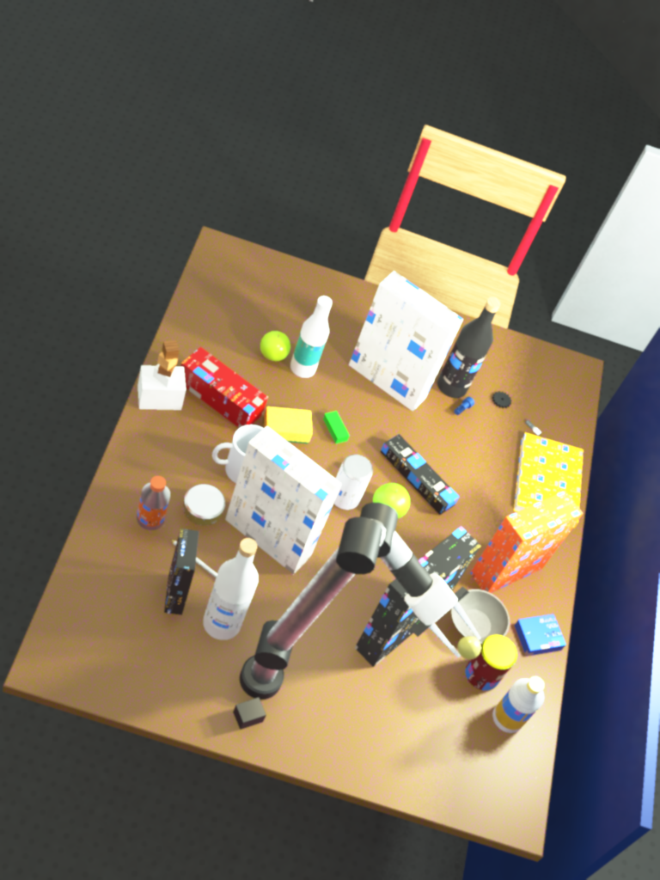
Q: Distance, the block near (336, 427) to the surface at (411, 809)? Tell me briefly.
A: Straight line: 0.9 m.
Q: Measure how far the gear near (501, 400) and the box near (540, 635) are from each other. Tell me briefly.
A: ~0.6 m
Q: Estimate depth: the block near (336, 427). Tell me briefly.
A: Close to 2.8 m.
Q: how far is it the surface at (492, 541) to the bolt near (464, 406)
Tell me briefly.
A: Looks like 0.5 m.
